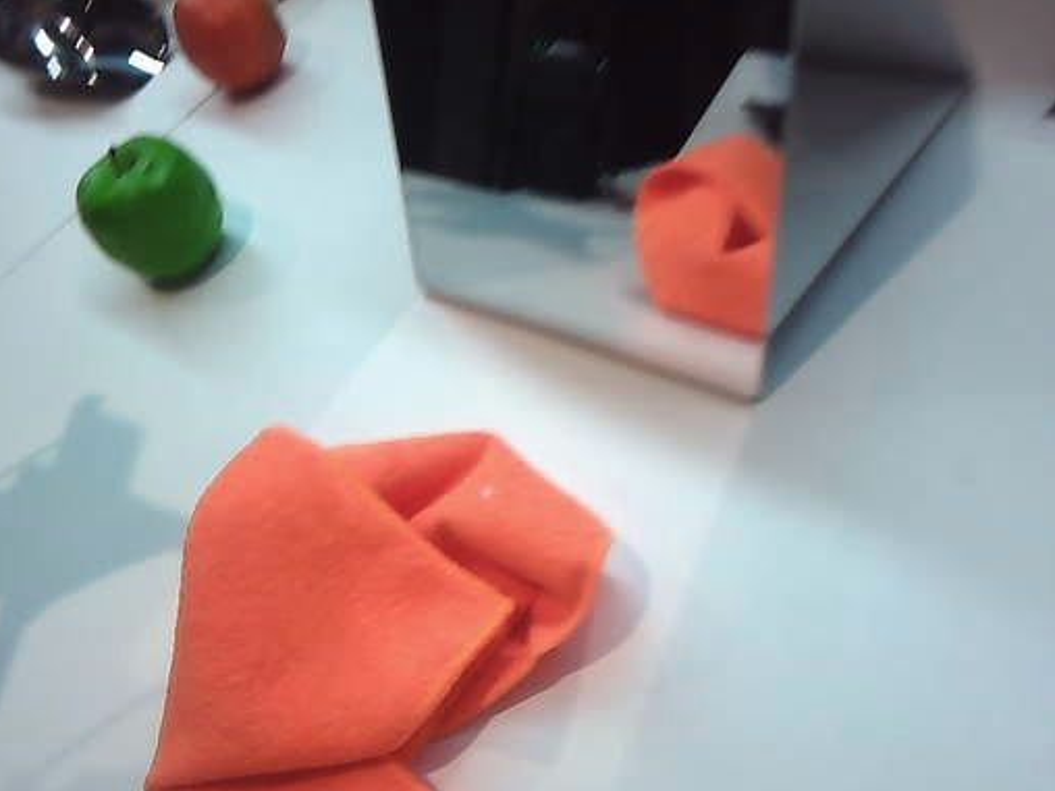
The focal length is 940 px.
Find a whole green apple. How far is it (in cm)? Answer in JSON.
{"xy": [150, 210], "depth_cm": 53.6}
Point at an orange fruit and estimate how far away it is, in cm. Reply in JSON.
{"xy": [231, 34], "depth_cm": 63.9}
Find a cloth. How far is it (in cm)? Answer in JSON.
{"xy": [364, 598], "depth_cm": 35.3}
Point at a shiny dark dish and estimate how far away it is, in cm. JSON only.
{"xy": [77, 30], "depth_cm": 74.9}
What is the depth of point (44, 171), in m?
0.722
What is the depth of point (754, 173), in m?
0.334
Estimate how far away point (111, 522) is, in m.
0.489
